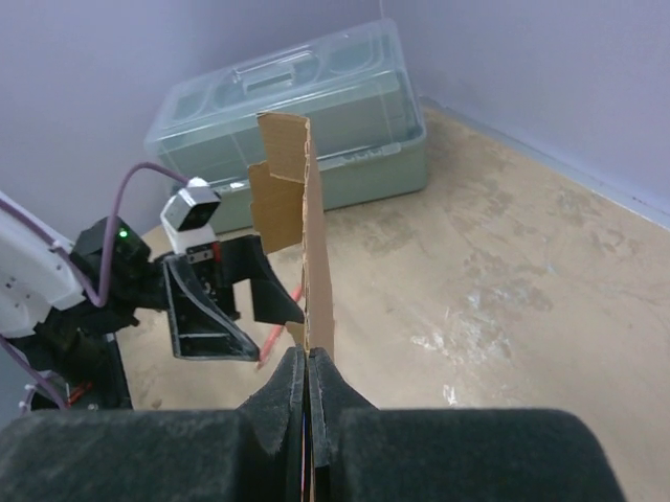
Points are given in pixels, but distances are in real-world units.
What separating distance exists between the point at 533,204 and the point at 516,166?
3.56 inches

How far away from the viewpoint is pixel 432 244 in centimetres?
67.0

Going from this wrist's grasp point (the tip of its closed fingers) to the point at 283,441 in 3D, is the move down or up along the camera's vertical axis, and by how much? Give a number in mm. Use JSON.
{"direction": "up", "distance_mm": 20}

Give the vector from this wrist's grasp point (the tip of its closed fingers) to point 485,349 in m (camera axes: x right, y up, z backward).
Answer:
(0.185, -0.079, -0.395)

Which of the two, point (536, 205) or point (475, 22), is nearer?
point (536, 205)

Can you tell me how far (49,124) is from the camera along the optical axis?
733mm

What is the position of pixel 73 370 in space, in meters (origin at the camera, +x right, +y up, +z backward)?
(-0.377, -0.173, -0.632)

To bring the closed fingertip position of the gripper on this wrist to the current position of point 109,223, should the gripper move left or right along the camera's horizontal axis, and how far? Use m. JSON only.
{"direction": "left", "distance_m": 0.223}

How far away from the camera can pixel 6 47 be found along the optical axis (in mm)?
651

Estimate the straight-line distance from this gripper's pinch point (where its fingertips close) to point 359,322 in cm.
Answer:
47.5

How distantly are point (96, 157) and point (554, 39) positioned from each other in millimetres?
755

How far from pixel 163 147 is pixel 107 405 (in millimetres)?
382

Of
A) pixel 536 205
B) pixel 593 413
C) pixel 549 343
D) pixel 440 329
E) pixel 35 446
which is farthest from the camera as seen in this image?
pixel 536 205

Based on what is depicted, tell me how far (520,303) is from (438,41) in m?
0.52

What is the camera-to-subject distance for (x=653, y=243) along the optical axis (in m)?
0.57

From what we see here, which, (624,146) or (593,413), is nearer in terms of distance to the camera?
(593,413)

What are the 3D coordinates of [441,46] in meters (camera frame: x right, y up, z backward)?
(0.191, 0.370, -0.832)

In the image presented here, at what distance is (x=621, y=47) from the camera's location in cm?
55.1

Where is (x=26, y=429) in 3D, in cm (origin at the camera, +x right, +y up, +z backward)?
(-2.3, -1.3, -3.2)

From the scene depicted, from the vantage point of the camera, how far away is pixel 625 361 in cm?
48.9

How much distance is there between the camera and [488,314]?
22.46 inches

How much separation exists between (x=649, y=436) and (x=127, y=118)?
2.824 feet

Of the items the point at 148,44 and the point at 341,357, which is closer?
the point at 341,357

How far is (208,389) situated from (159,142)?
0.37 m

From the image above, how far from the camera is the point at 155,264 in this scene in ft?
1.63

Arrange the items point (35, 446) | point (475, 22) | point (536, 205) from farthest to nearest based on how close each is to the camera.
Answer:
1. point (475, 22)
2. point (536, 205)
3. point (35, 446)

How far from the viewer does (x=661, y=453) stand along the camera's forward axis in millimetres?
428
